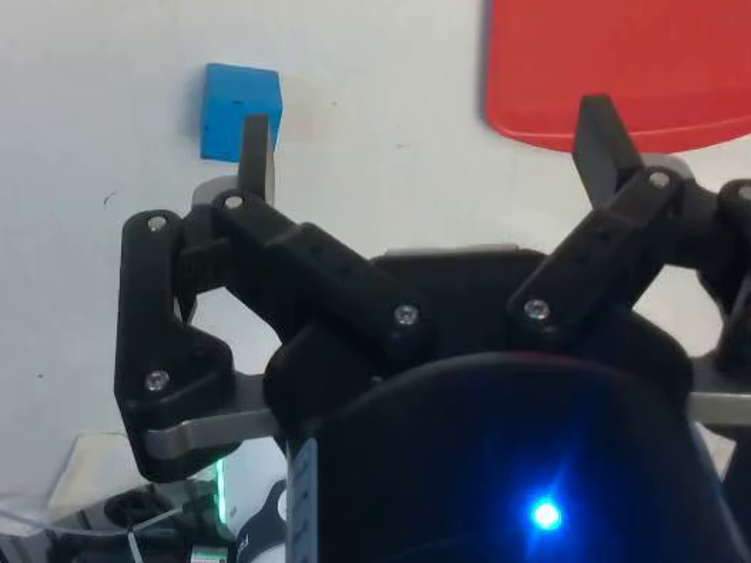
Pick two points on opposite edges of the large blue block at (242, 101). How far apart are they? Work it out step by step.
True size ≈ 6.5 cm
Edges: (236, 160), (247, 67)
Apparent size = √((247 − 236)² + (160 − 67)²) = 94 px
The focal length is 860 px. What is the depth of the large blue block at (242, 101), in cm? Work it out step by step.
Distance = focal length × true size / apparent size = 860 × 6.5 / 94 = 59.5 cm
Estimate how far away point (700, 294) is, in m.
0.78
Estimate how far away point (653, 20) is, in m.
0.60
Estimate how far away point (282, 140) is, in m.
0.64
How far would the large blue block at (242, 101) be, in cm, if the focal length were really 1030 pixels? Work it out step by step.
Distance = focal length × true size / apparent size = 1030 × 6.5 / 94 = 71.2 cm
